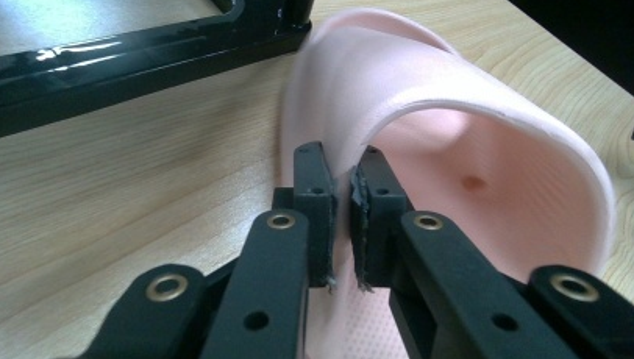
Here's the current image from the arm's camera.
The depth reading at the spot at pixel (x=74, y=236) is 11 cm.
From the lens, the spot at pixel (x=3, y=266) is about 10 cm away.
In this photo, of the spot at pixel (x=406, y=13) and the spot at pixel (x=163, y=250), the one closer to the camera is the spot at pixel (x=163, y=250).
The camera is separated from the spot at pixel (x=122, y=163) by 13 cm.
